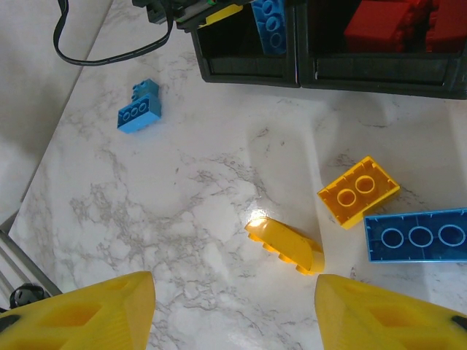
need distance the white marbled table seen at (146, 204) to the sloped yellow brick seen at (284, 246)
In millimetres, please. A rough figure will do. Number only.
205
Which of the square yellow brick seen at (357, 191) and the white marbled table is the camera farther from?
white marbled table
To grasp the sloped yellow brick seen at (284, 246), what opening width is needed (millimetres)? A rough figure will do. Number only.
25
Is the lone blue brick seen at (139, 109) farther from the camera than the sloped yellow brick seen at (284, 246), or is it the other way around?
lone blue brick
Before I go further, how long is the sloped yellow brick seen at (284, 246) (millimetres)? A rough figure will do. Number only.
66
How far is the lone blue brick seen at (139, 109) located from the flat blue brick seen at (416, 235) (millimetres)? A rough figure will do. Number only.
349
